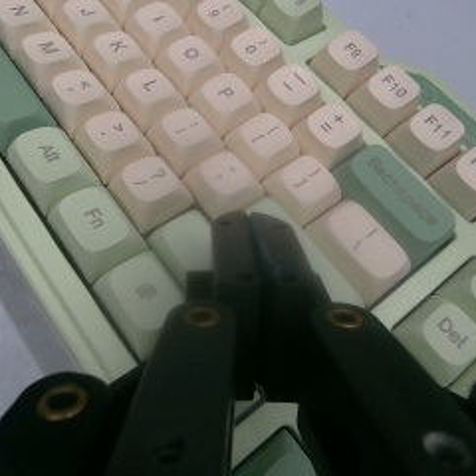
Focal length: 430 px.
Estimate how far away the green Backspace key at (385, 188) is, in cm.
12.0
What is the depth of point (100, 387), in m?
0.06
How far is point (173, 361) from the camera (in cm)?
6.4
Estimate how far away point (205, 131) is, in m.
0.13
